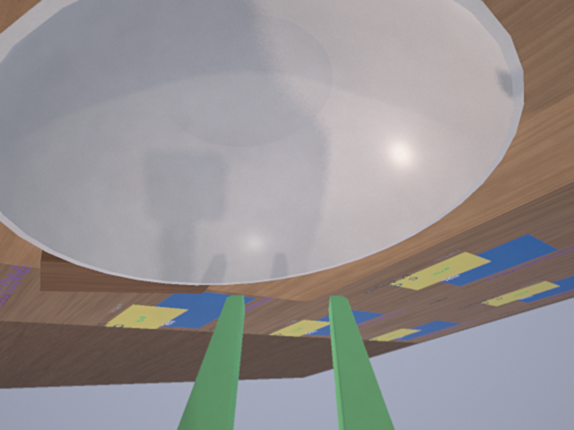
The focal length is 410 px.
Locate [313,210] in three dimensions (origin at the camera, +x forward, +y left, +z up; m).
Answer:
(0.228, -0.015, 0.002)

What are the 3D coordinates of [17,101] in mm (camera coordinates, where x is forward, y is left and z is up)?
(122, 79, 33)

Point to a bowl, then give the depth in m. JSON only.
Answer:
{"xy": [247, 130], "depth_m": 0.199}

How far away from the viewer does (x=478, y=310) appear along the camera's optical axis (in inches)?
26.19

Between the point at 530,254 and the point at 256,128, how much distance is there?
386 millimetres

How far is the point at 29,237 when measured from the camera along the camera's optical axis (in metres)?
0.153

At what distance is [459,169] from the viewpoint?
17.3cm

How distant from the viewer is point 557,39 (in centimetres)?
18.3

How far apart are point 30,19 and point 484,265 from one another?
0.476 meters

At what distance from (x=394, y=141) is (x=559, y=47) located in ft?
0.276

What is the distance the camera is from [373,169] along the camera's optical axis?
20.7cm

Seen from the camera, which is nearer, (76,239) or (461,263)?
(76,239)

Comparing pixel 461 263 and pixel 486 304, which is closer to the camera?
pixel 461 263

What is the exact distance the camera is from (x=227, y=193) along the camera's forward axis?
0.223 metres

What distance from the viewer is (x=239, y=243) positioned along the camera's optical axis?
22.9 cm

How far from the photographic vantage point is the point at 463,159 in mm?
169

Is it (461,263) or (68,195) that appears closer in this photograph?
(68,195)

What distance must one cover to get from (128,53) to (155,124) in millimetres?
40
